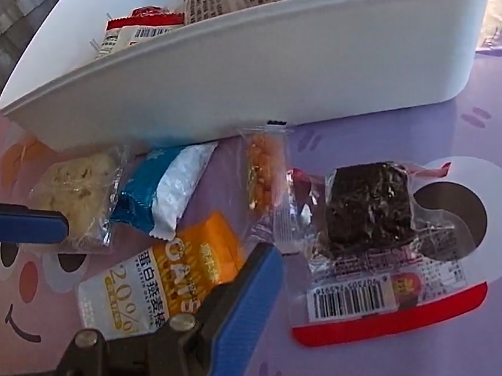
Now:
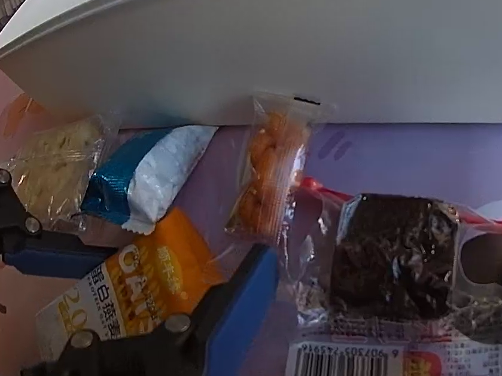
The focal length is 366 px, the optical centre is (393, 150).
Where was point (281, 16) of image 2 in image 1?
[266, 53]
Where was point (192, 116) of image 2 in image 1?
[194, 137]
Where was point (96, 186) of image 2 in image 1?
[125, 203]
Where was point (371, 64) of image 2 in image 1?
[331, 77]
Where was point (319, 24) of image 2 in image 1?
[293, 55]
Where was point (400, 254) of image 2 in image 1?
[372, 203]
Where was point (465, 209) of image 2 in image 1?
[410, 165]
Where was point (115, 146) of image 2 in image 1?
[134, 168]
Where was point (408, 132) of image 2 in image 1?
[364, 122]
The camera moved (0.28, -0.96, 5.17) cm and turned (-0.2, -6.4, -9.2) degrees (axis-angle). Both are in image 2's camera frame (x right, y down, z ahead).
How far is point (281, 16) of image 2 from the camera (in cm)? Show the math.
Match in image 1: (266, 53)
Lens distortion: too large to triangulate
Estimated depth ~ 10.0 cm
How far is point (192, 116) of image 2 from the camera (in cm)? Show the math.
Match in image 1: (194, 137)
Lens distortion: too large to triangulate
Estimated depth ~ 15.2 cm
